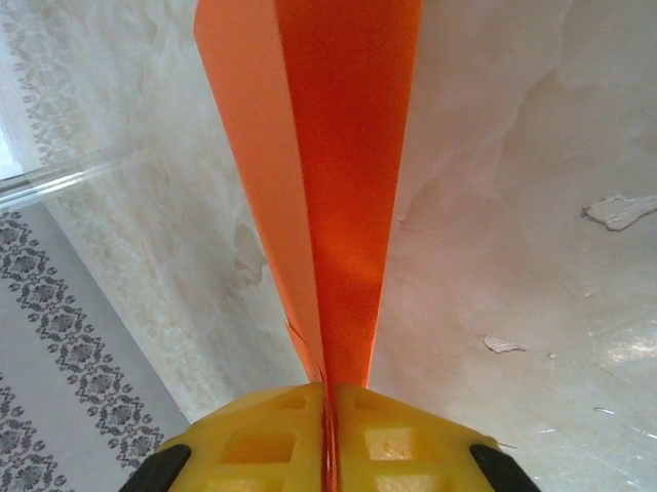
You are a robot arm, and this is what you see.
distance from camera to the folded paper sheet at 344,154 ... 11.1 cm.
camera depth of the spot at 65,470 ... 58.6 cm.
estimated 3D distance, the folded paper sheet at 344,154 to the spot at 462,379 ... 8.4 cm.
the spot at 462,379 observed depth ... 13.5 cm.
closer to viewer the spot at 385,299 vs the spot at 347,194 ... The spot at 347,194.
the spot at 72,377 or the spot at 450,294 in front ... The spot at 450,294.
